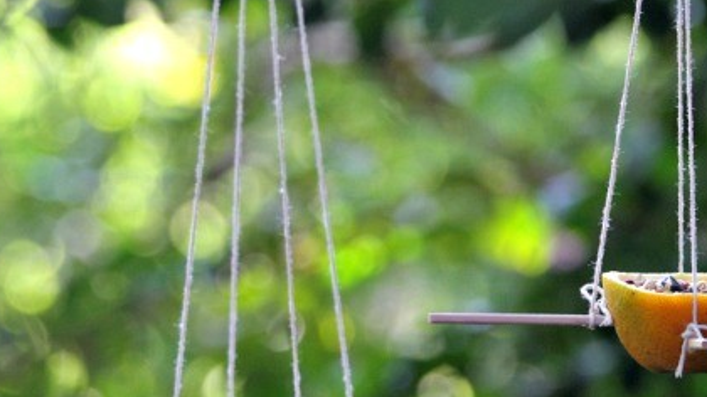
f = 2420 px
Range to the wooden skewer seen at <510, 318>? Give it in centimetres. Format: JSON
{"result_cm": 108.7}
